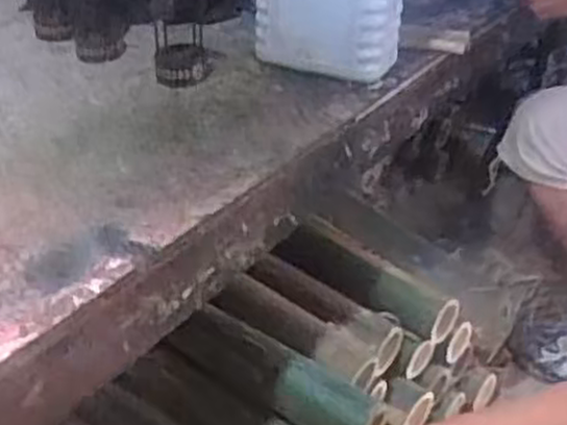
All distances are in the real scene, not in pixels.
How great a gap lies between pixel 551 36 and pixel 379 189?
548 millimetres

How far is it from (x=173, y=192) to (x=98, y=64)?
361 millimetres

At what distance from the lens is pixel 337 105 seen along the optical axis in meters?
0.98

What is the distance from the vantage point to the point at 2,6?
120.7cm

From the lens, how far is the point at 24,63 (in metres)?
1.06

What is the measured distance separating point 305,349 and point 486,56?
589 mm

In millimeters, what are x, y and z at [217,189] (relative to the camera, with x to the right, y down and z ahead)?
(-67, -24, 814)

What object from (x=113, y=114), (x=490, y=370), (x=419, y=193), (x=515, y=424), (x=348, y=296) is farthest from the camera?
(x=419, y=193)

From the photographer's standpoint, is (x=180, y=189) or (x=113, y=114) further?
(x=113, y=114)

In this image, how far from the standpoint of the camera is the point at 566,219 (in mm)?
1258

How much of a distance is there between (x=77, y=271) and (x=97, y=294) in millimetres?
39

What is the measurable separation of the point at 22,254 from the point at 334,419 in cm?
44.1

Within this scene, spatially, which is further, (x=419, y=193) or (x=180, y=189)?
(x=419, y=193)

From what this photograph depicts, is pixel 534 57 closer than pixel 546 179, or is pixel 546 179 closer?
pixel 546 179

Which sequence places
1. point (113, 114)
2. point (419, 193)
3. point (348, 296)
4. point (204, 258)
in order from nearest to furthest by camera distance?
1. point (204, 258)
2. point (113, 114)
3. point (348, 296)
4. point (419, 193)

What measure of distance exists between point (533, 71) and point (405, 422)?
1.17m

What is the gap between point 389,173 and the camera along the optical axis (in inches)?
68.99

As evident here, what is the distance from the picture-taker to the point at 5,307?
2.126 ft

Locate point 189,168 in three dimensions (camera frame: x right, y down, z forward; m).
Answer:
(-0.099, -0.047, 0.847)

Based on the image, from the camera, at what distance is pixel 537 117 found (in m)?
1.18

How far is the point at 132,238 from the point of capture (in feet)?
2.43

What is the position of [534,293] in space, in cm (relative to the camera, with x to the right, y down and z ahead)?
(45.0, 14.3, 154.4)

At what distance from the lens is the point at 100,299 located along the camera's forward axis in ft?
2.20
